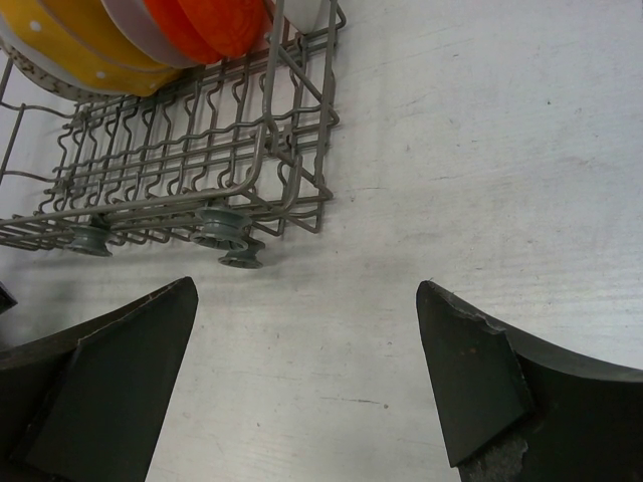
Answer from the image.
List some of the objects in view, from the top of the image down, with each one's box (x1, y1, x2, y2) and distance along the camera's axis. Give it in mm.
- gray metal dish rack: [0, 0, 346, 268]; 335 mm
- orange bowl: [178, 0, 265, 57]; 295 mm
- orange bowl: [144, 0, 222, 64]; 270 mm
- yellow bowl: [0, 0, 181, 96]; 263 mm
- white plate: [101, 0, 196, 68]; 291 mm
- yellow bowl: [37, 0, 169, 71]; 286 mm
- white plate: [0, 14, 126, 95]; 289 mm
- white plate: [0, 39, 111, 103]; 310 mm

